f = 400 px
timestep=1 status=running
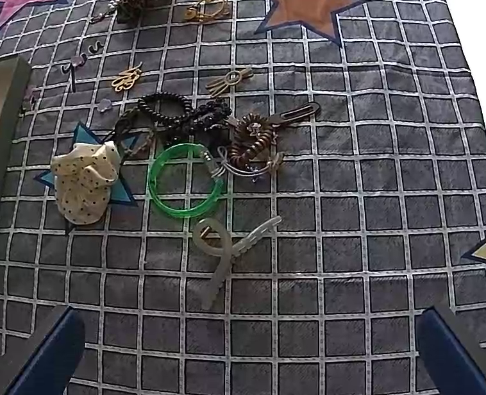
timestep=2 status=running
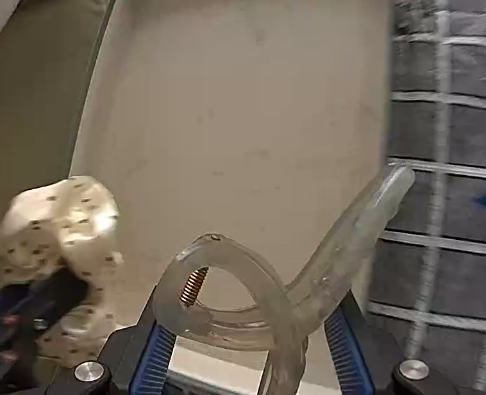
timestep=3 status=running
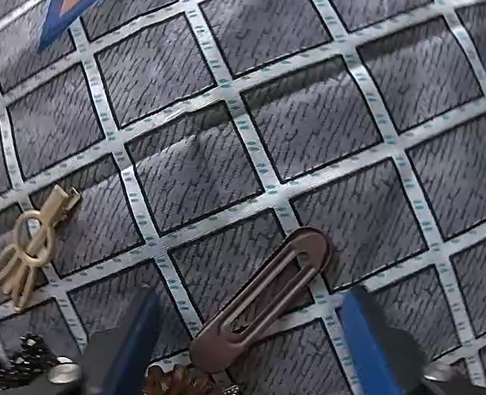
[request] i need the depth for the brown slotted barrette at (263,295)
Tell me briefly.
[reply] Close to 12.4 cm.
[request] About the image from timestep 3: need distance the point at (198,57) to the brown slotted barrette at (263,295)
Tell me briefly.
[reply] Just about 8.3 cm.
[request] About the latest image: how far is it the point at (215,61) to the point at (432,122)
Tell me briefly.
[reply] ~7.8 cm
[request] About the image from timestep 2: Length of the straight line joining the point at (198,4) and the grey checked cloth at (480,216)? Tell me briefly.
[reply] Straight line: 24.0 cm.
